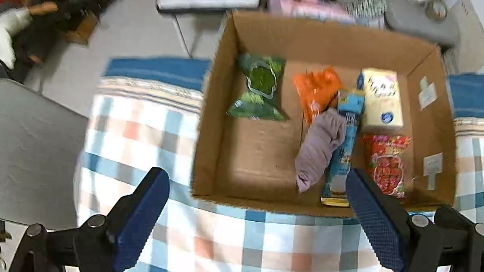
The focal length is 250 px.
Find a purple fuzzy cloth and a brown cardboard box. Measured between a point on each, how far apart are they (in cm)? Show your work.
Purple fuzzy cloth: pixel (327, 131), depth ≈ 32.7 cm
Brown cardboard box: pixel (244, 160), depth ≈ 36.5 cm
Difference in the image plane ≈ 12.4 cm
Depth difference = 36.5 − 32.7 = 3.8 cm
Distance = √(difference in the image plane² + depth difference²) = √(12.4² + 3.8²) = 13.0 cm
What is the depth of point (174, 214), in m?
0.328
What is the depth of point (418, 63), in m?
0.369
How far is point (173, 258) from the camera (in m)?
0.300
